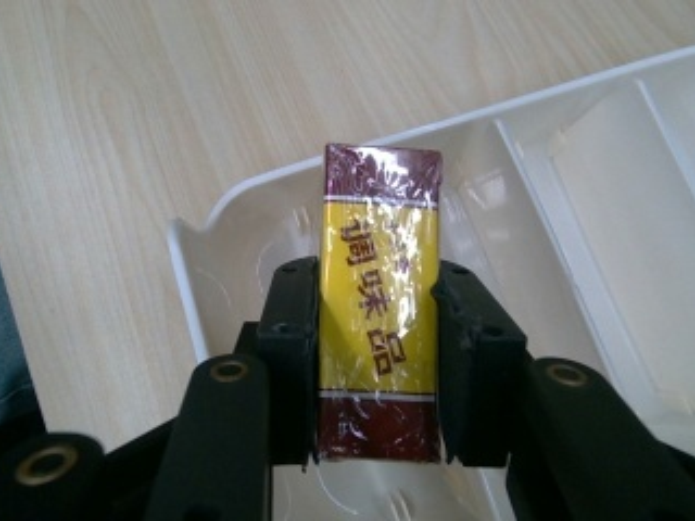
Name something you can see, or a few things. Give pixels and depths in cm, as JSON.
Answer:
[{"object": "white plastic tray", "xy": [624, 172], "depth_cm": 19.7}]

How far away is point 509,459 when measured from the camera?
0.245 feet

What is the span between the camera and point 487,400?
2.91 inches

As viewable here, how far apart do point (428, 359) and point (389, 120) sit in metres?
0.168

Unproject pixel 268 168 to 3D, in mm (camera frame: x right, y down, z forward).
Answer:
(-38, -44, 224)

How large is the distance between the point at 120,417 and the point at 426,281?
0.166 m

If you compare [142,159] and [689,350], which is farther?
[142,159]

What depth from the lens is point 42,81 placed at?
0.739ft

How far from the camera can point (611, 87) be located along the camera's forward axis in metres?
0.188

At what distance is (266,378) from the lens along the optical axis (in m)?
0.068

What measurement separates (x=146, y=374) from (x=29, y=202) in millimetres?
99

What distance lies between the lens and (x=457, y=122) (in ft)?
0.585

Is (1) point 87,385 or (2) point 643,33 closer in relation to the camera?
(1) point 87,385

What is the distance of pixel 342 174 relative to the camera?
0.096 meters

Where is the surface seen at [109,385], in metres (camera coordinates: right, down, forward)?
(-0.104, 0.054, 0.200)

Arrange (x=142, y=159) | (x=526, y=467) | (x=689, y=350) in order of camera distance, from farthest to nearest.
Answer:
(x=142, y=159) → (x=689, y=350) → (x=526, y=467)

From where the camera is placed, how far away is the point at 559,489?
55 millimetres
